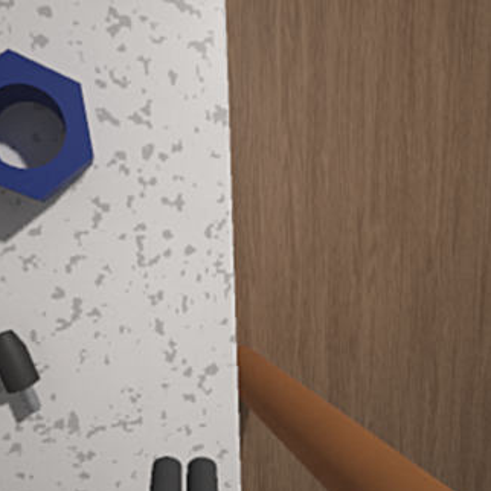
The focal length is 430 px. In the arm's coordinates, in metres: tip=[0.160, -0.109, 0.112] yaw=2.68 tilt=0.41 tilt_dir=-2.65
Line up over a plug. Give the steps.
Plug: pixel (16, 368)
Going straight down, the gripper lands at: (132, 357)
Gap right in the image ≈ -0.041 m
Gap up in the image ≈ 0.002 m
Image right, in the arm's axes = (cos(yaw), sin(yaw)) = (cos(2.68), sin(2.68)) = (-0.895, 0.445)
Image up, in the arm's axes = (-sin(yaw), cos(yaw)) = (-0.445, -0.895)
Move = gap right · image right + gap up · image up = -0.041 · (-0.895, 0.445) + 0.002 · (-0.445, -0.895) = (0.036, -0.020) m
New position = tip + move = (0.160, -0.109) + (0.036, -0.020) = (0.196, -0.129) m
Distance to move = √(0.036² + (-0.020)²) = 0.041 m
Already lined up (within 0.02 m)? 0.041 ≥ 0.02, so no
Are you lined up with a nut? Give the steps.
Nut: pixel (5, 92)
Going straight down, the gripper lands at: (132, 357)
Gap right in the image ≈ -0.041 m
Gap up in the image ≈ 0.092 m
Image right, in the arm's axes = (cos(yaw), sin(yaw)) = (cos(2.68), sin(2.68)) = (-0.895, 0.445)
Image up, in the arm's axes = (-sin(yaw), cos(yaw)) = (-0.445, -0.895)
Move = gap right · image right + gap up · image up = -0.041 · (-0.895, 0.445) + 0.092 · (-0.445, -0.895) = (-0.004, -0.101) m
New position = tip + move = (0.160, -0.109) + (-0.004, -0.101) = (0.156, -0.210) m
Distance to move = √((-0.004)² + (-0.101)²) = 0.101 m
Lined up (within 0.02 m)? 0.101 ≥ 0.02, so no
